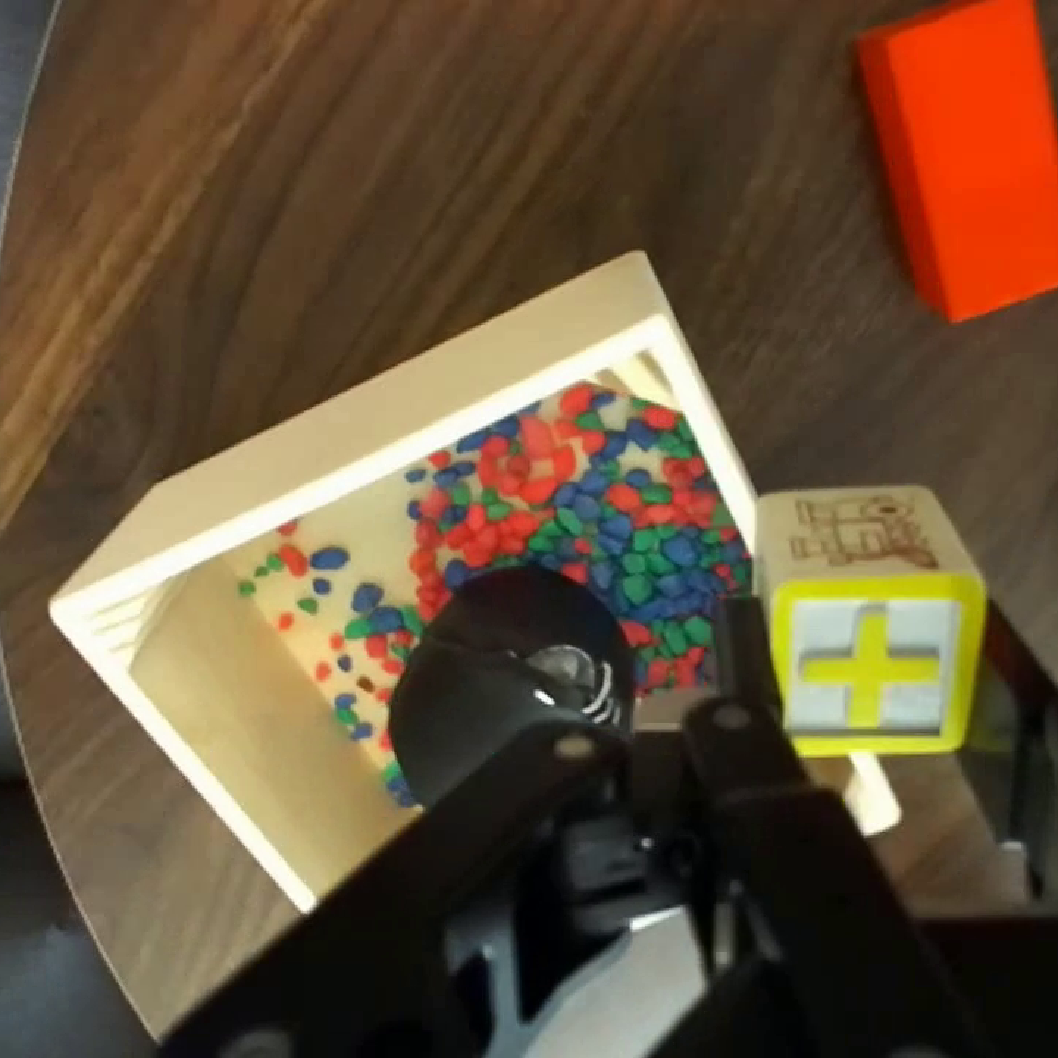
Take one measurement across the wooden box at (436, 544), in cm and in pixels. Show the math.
Physical span ≈ 13.3 cm
Endpoints: (162, 748), (691, 357)
Span in the image = sqrt((691 - 162)^2 + (748 - 357)^2) = 658 px
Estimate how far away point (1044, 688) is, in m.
0.138
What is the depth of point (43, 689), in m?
0.280
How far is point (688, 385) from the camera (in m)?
0.195
